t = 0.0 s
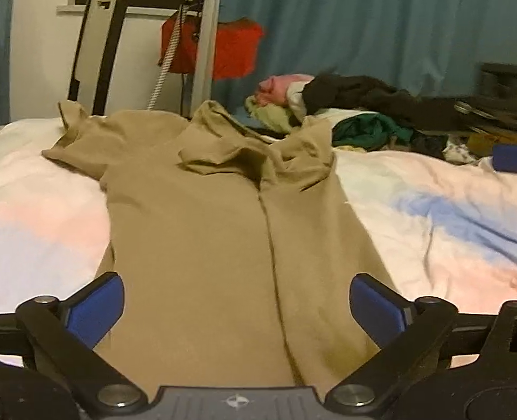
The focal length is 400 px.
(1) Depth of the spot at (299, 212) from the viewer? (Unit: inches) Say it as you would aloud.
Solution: twenty inches
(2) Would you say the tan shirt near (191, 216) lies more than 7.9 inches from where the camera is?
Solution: yes
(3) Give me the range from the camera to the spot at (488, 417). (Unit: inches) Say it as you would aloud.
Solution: two inches
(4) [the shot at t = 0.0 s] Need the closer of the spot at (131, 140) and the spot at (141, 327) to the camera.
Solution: the spot at (141, 327)
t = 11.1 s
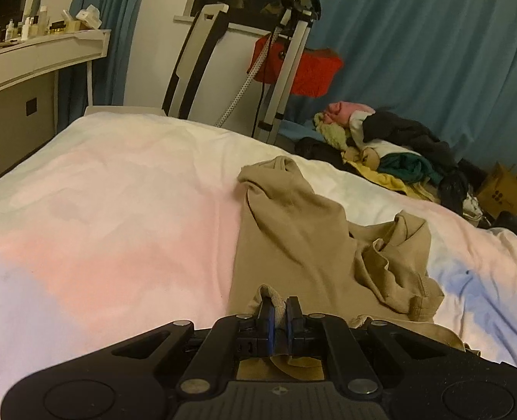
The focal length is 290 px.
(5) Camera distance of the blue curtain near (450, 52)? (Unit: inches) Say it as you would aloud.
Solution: forty-one inches
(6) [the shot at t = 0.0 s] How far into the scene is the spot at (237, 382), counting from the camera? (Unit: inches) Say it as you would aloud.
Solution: eleven inches
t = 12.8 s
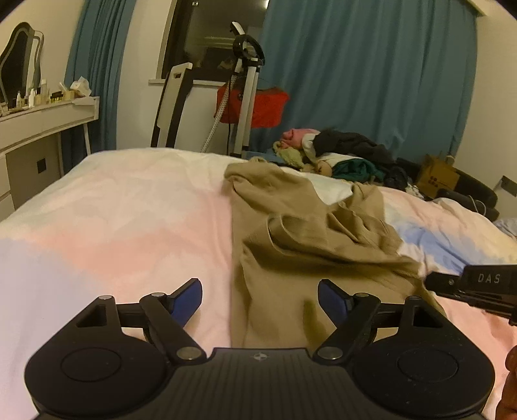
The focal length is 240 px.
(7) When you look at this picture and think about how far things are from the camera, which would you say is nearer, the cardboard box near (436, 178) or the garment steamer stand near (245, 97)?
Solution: the garment steamer stand
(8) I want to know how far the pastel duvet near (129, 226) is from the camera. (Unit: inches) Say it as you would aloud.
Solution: twelve inches
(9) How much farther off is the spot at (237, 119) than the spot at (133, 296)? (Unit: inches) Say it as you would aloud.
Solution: thirty-six inches
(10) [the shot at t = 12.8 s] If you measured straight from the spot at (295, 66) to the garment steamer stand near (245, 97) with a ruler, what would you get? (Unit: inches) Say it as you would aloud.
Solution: twenty-four inches
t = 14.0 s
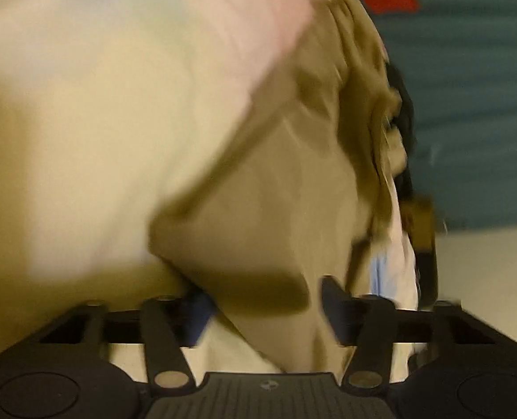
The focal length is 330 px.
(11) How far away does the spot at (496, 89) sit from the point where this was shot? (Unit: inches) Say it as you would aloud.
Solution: fifty inches
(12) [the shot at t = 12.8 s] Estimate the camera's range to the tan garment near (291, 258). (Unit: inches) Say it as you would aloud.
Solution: ten inches
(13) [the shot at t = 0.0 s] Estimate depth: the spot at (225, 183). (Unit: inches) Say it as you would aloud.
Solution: twenty-one inches
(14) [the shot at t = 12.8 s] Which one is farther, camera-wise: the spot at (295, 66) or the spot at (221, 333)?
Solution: the spot at (295, 66)
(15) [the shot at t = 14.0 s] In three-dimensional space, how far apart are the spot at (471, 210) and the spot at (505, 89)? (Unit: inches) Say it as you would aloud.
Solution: thirty-one inches
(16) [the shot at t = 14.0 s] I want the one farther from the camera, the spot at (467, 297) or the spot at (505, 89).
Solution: the spot at (467, 297)
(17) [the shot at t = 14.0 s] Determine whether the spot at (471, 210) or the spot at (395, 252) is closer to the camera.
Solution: the spot at (395, 252)
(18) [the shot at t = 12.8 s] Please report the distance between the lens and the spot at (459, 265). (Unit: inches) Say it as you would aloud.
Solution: fifteen inches
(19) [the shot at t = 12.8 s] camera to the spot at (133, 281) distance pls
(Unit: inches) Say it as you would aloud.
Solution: nine inches
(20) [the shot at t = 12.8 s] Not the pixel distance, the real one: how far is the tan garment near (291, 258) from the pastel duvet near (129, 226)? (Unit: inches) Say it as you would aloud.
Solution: nine inches
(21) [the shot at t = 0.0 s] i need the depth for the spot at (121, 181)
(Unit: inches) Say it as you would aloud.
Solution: twenty inches
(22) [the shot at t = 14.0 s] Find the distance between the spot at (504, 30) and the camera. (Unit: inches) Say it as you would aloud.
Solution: forty-two inches
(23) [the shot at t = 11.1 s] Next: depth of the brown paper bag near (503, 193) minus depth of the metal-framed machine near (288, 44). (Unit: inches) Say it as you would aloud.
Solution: nine inches
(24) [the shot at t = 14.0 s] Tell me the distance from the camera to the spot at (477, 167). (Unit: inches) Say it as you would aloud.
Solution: sixty-one inches
